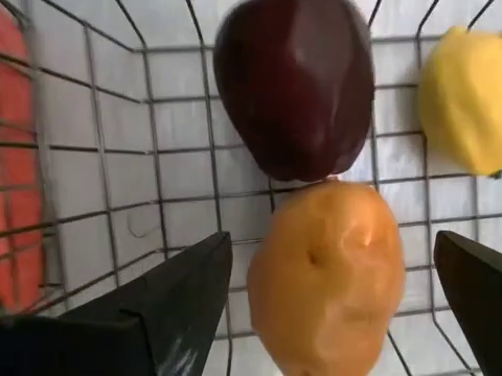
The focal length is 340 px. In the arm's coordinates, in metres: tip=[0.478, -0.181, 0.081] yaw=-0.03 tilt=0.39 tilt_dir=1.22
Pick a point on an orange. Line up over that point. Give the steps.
Orange: at (323, 274)
Going straight down, the gripper lands at: (326, 240)
Error right in the picture ≈ -0.001 m
Error up in the picture ≈ -0.012 m
Picture right, in the arm's axes = (cos(yaw), sin(yaw)) = (cos(-0.03), sin(-0.03)) = (1.000, -0.030)
Picture up, in the arm's axes = (-sin(yaw), cos(yaw)) = (0.030, 1.000)
Move = error right × picture right + error up × picture up = -0.001 × (1.000, -0.030) + (-0.012) × (0.030, 1.000) = (-0.001, -0.012) m
Goal = tip + move = (0.478, -0.181) + (-0.001, -0.012) = (0.477, -0.193) m
Length of the move = √((-0.001)² + (-0.012)²) = 0.012 m
Lined up before the move (within 0.02 m)? 0.012 < 0.02, so yes
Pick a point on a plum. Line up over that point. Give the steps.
Plum: at (293, 86)
Going straight down, the gripper lands at: (326, 240)
Error right in the picture ≈ -0.013 m
Error up in the picture ≈ 0.054 m
Picture right, in the arm's axes = (cos(yaw), sin(yaw)) = (cos(-0.03), sin(-0.03)) = (1.000, -0.030)
Picture up, in the arm's axes = (-sin(yaw), cos(yaw)) = (0.030, 1.000)
Move = error right × picture right + error up × picture up = -0.013 × (1.000, -0.030) + 0.054 × (0.030, 1.000) = (-0.011, 0.054) m
Goal = tip + move = (0.478, -0.181) + (-0.011, 0.054) = (0.467, -0.127) m
Length of the move = √((-0.011)² + 0.054²) = 0.055 m
Lined up before the move (within 0.02 m)? 0.055 ≥ 0.02, so no
